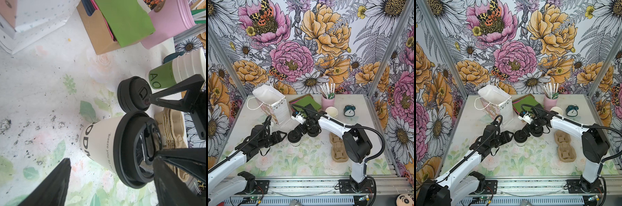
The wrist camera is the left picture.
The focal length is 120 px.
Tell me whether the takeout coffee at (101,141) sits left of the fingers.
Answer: Yes
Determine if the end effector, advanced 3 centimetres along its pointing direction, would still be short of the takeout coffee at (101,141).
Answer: Yes
